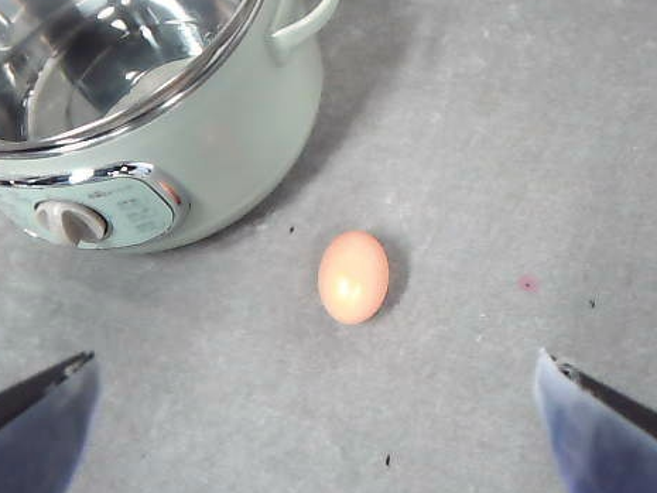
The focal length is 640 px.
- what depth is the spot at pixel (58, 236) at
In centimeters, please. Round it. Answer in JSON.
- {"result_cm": 37}
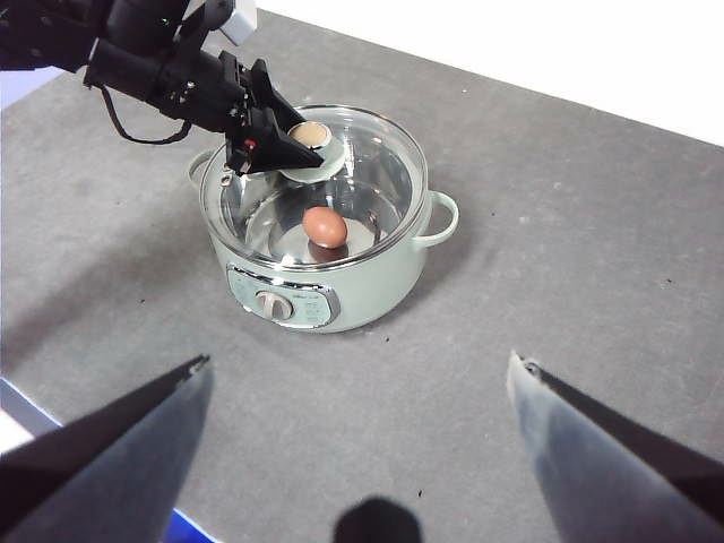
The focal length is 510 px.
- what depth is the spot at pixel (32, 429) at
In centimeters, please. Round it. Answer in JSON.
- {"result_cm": 52}
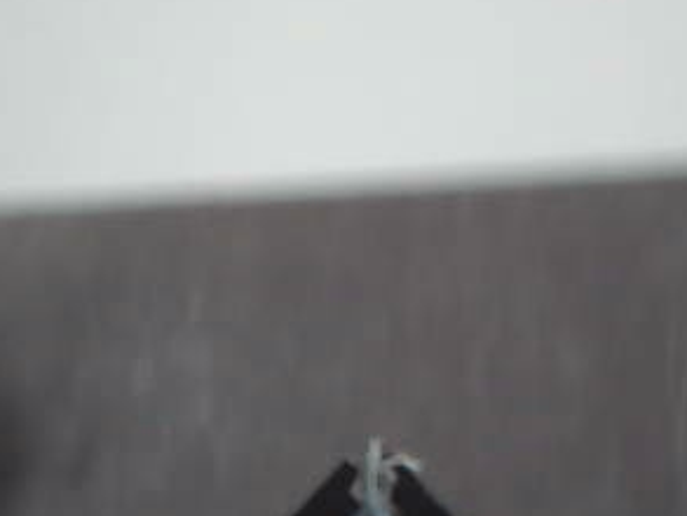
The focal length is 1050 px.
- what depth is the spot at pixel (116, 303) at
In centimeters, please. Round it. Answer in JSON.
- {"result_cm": 65}
